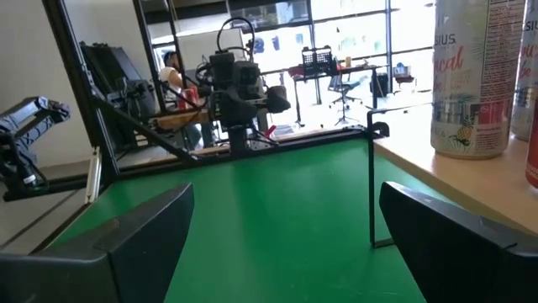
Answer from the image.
Query: What's the straight-line gap from fingertip to the red can at column 531, row 172?
Options: 278 millimetres | 166 millimetres
Result: 166 millimetres
